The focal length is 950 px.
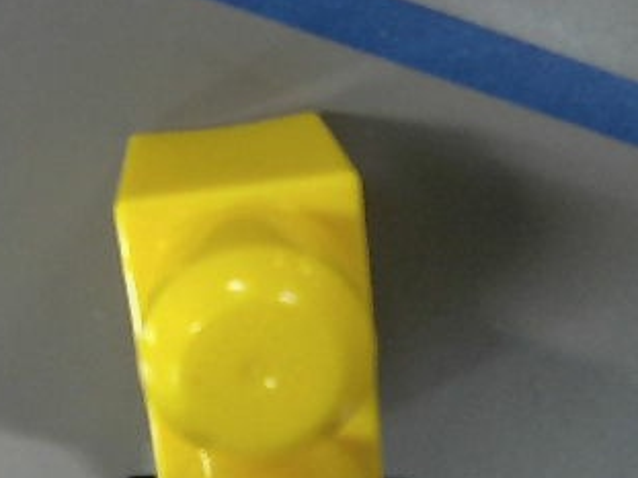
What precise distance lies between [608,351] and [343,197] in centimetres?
8.0

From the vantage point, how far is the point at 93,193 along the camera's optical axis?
15.7 cm

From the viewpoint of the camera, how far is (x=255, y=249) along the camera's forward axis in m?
0.114

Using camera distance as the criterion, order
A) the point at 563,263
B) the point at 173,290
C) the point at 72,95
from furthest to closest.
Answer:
the point at 563,263 → the point at 72,95 → the point at 173,290

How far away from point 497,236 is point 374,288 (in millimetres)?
23

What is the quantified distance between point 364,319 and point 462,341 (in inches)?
2.38

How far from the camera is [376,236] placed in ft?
0.550

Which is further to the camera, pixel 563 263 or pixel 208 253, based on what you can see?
pixel 563 263

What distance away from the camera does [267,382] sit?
0.115m

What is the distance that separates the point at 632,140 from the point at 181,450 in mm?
94

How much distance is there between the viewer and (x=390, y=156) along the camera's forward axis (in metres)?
0.163

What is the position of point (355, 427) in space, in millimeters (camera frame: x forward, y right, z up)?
(132, 5, -26)

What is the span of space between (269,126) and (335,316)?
47 mm

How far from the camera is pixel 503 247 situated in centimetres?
17.2

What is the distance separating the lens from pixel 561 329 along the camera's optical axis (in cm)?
17.9

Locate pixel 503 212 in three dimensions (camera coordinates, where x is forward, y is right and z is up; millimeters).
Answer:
(170, 32, 5)

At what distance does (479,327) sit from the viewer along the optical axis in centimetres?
17.6

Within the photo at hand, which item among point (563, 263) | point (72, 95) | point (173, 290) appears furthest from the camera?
point (563, 263)

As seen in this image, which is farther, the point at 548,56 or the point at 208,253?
the point at 548,56

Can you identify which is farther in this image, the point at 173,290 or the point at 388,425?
the point at 388,425

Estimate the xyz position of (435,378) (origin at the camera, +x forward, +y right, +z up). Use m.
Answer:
(0.179, 0.021, -0.025)

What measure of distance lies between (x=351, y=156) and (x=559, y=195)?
0.037m

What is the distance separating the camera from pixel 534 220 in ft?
0.560
